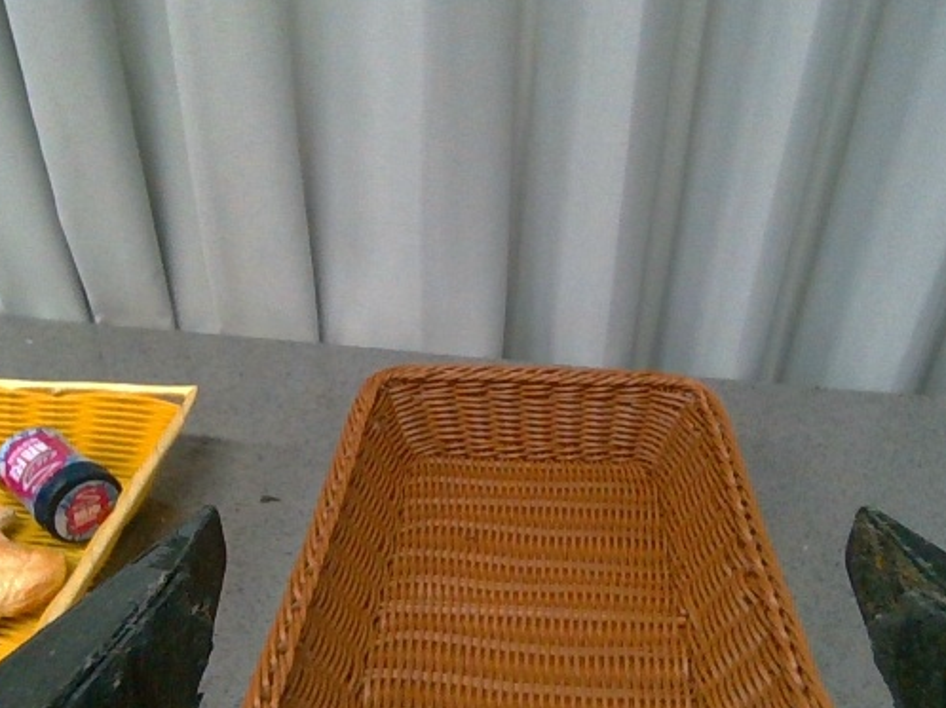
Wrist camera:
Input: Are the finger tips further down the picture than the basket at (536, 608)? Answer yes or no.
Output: No.
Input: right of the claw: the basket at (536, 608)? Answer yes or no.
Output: Yes.
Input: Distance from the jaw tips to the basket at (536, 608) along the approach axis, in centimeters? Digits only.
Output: 22.0
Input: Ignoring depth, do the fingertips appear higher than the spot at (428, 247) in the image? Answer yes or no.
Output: No.
